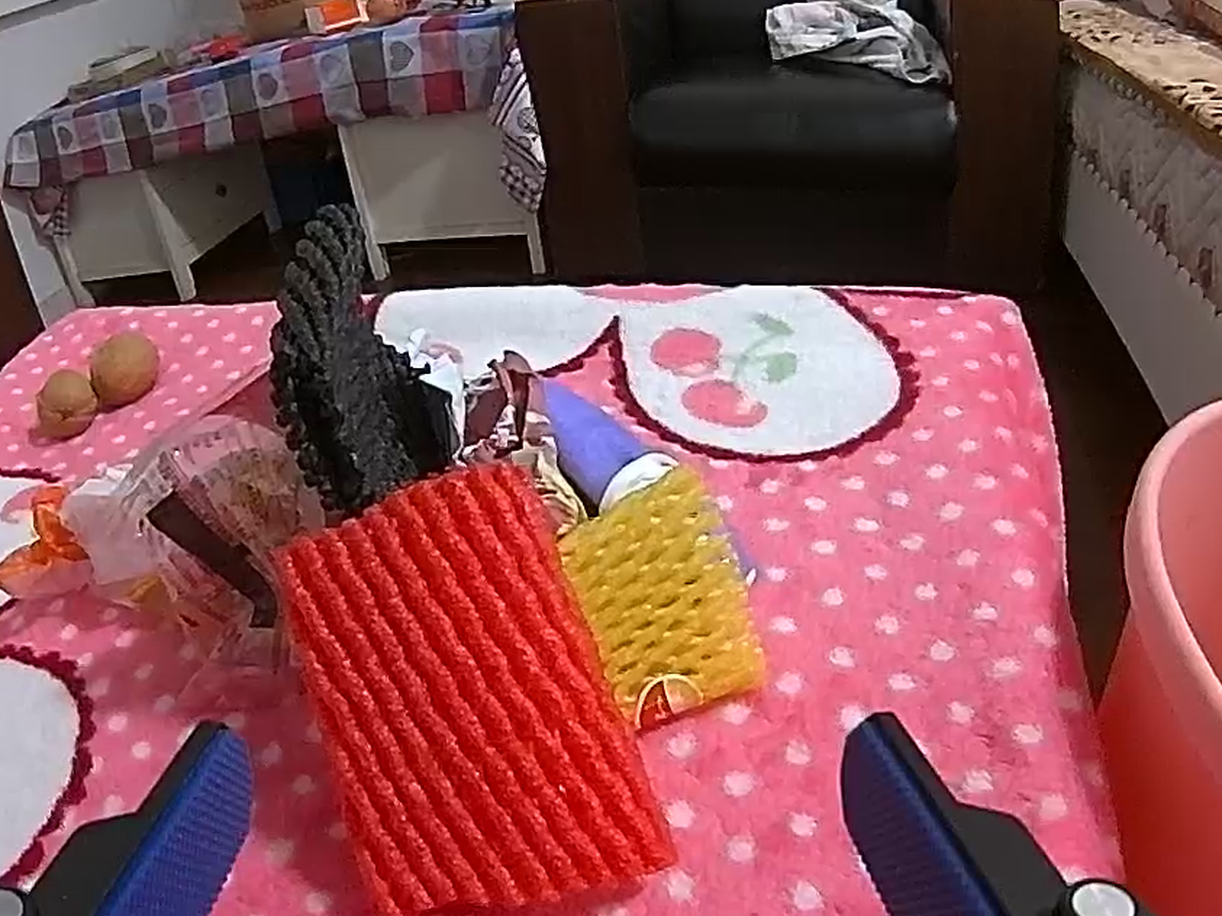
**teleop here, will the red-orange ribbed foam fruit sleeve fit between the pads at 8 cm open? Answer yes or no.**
Yes

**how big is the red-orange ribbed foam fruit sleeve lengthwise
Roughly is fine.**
9 cm

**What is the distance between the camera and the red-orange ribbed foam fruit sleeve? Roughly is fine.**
17 cm

